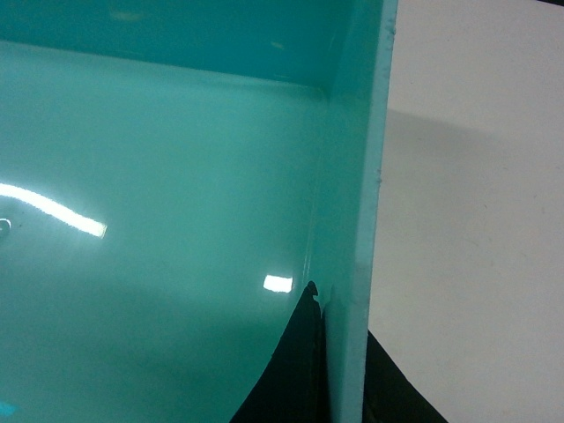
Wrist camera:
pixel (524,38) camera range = 0.21 m
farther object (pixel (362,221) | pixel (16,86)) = pixel (16,86)
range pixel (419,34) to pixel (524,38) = 0.06 m
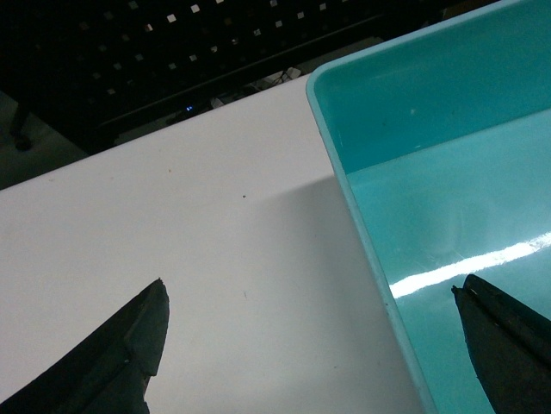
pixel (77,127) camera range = 0.61 m
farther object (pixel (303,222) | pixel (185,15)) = pixel (185,15)
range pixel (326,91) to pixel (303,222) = 0.11 m
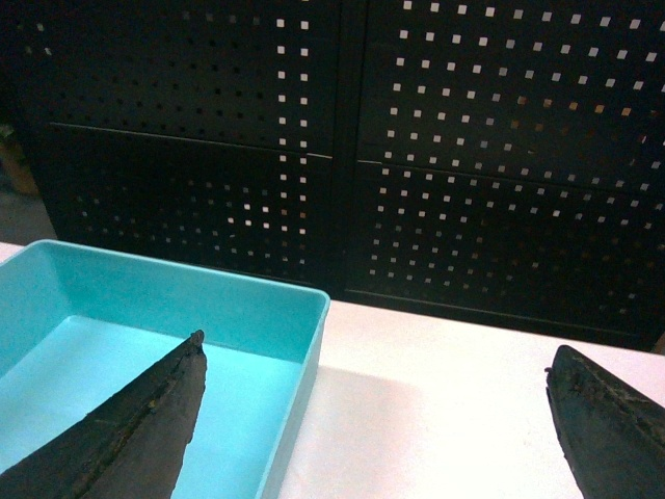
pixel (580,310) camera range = 0.80 m
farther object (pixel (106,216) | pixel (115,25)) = pixel (106,216)
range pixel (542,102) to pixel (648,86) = 0.14 m
